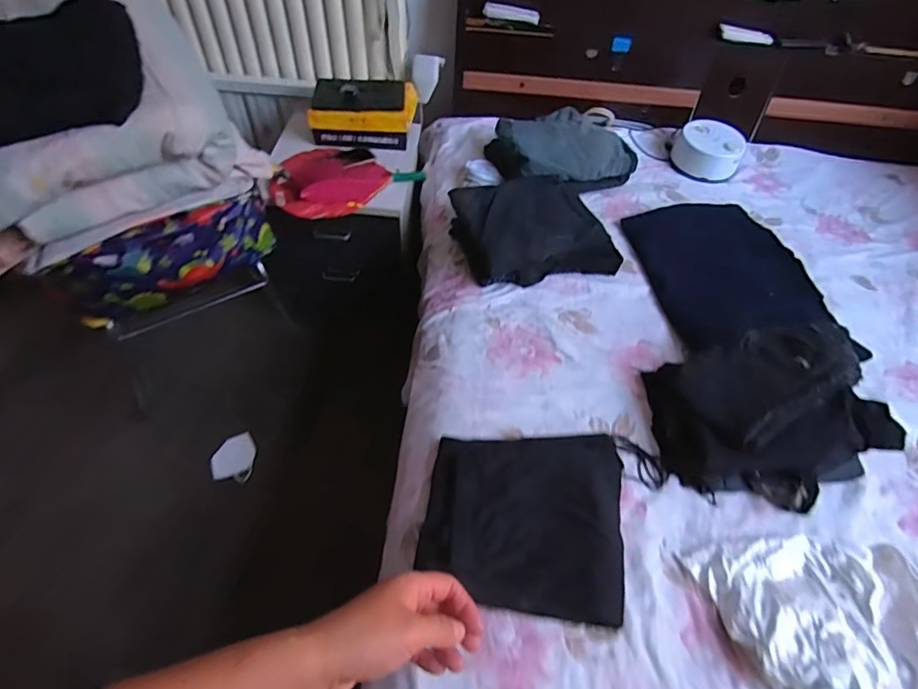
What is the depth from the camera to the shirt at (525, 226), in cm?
128.2
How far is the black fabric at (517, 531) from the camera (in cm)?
86.4
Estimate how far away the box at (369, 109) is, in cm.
149.0
